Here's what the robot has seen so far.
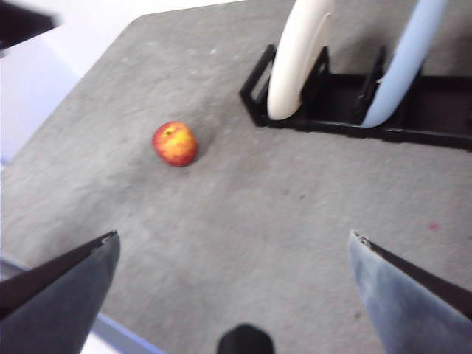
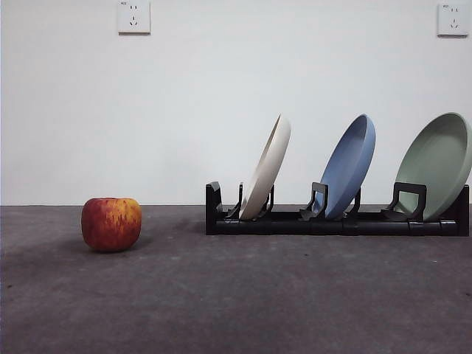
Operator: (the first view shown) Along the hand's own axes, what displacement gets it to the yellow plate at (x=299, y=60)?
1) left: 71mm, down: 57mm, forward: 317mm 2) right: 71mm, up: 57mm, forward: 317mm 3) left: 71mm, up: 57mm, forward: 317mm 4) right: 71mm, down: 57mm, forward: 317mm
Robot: 2) right: 71mm, up: 57mm, forward: 317mm
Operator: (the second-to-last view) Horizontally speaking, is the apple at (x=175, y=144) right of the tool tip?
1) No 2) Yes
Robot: 1) No
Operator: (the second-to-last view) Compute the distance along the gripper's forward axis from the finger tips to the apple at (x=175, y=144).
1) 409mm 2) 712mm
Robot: 1) 409mm
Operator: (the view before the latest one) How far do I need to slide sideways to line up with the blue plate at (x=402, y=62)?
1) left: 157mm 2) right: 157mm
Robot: 2) right: 157mm
